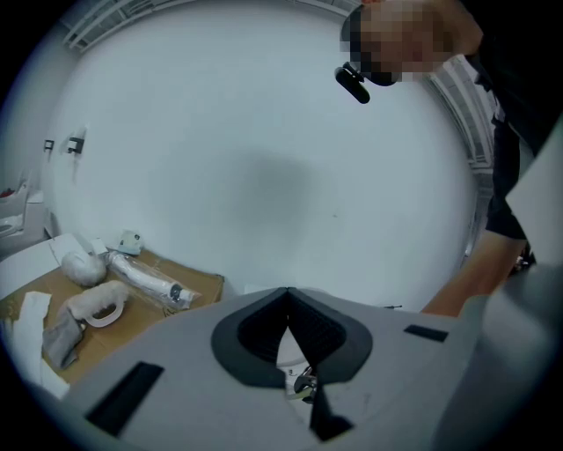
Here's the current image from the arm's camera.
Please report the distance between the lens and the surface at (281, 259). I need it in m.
About 0.554 m from the camera.
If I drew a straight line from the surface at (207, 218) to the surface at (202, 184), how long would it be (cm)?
About 13.0 cm, straight-line.
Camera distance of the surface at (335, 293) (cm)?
It's about 64.4 cm away.
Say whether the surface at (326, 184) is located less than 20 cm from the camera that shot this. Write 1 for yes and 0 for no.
0
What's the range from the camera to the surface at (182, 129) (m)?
Close to 0.397 m.
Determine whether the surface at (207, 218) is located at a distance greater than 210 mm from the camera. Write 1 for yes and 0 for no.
1
